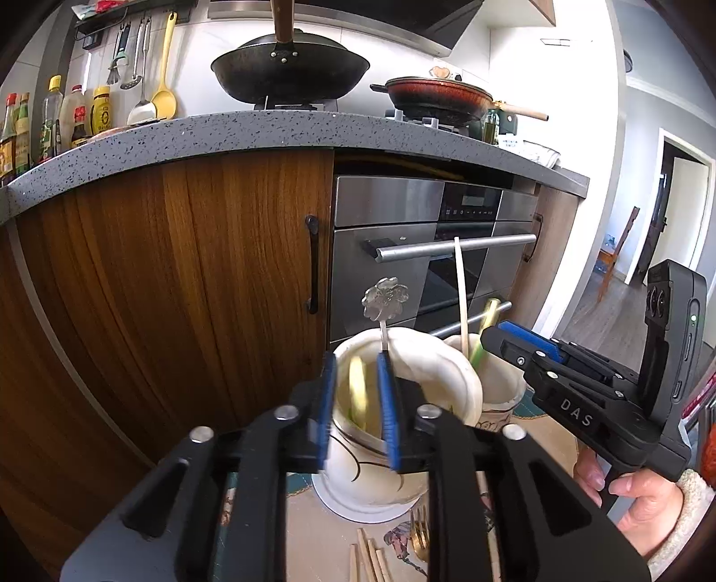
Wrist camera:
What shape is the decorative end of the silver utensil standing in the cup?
Like a flower
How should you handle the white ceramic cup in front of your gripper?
Grip it gently and keep it upright, since ceramic can chip or break.
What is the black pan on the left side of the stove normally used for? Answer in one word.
Cooking
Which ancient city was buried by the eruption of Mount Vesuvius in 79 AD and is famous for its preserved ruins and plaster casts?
Pompeii
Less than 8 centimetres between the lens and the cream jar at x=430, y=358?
No.
